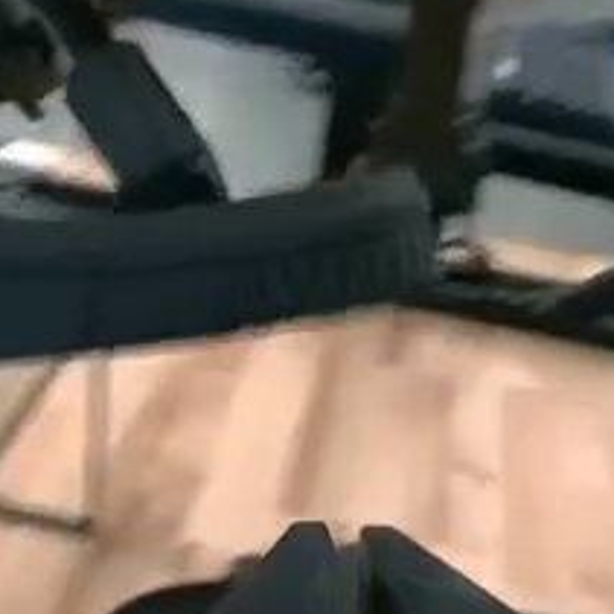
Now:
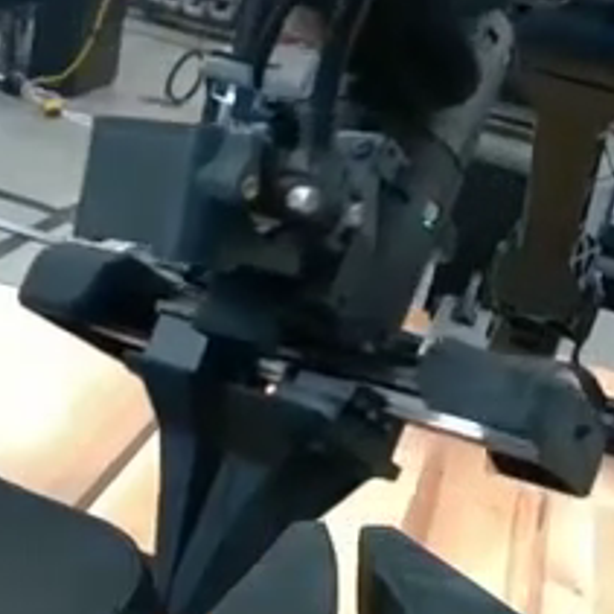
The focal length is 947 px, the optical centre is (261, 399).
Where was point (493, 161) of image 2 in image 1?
[365, 29]
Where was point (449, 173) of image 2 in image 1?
moved
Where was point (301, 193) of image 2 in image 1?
moved
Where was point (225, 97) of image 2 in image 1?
moved
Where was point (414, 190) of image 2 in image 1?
moved
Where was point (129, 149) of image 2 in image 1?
moved
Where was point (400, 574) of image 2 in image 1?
on the gripper
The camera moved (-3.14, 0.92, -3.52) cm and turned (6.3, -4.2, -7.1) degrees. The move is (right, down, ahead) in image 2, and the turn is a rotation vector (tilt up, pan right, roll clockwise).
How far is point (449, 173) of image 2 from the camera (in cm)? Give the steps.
Match in image 1: it moved, so can't triangulate
Estimated depth ≈ 26.2 cm
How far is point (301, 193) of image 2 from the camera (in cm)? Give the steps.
Match in image 1: it moved, so can't triangulate
Estimated depth ≈ 21.1 cm
